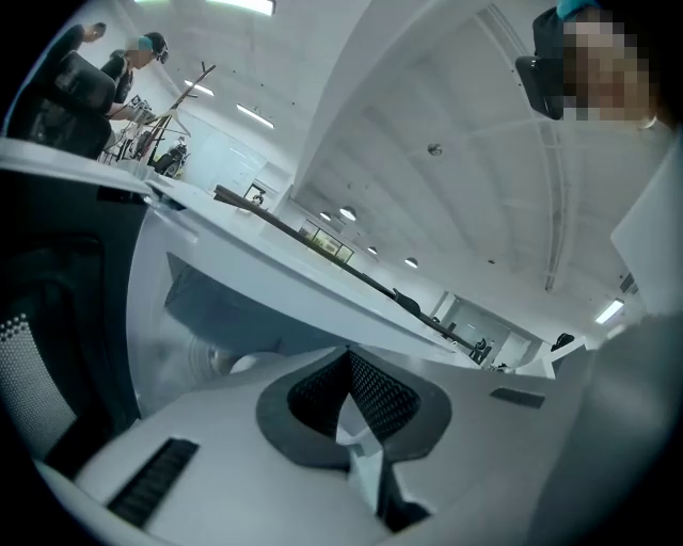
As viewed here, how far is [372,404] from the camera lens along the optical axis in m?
0.077

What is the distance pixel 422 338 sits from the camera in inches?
6.33

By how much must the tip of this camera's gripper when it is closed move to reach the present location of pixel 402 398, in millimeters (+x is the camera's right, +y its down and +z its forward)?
(19, 6, -51)

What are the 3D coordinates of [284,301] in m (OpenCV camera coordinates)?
(-0.038, 0.021, 0.099)

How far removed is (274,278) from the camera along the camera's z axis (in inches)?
3.66

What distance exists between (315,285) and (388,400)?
0.260 feet

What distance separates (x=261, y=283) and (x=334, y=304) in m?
0.051

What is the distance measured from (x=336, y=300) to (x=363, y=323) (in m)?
0.034

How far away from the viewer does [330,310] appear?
112 mm

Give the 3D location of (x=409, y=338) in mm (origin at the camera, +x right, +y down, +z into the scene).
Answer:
(69, 74, 153)

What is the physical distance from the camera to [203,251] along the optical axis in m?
0.074

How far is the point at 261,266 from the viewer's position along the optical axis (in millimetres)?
88

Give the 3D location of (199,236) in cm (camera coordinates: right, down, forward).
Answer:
(-8.0, -1.8, 7.1)

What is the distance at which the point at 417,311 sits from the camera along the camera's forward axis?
1.120 metres

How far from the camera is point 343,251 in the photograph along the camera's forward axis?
6.056m

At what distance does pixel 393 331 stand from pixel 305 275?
0.098 meters

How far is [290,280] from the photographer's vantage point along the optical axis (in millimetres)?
97

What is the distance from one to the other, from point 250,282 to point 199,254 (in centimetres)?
3.5

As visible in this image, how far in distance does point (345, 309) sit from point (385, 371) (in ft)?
0.173
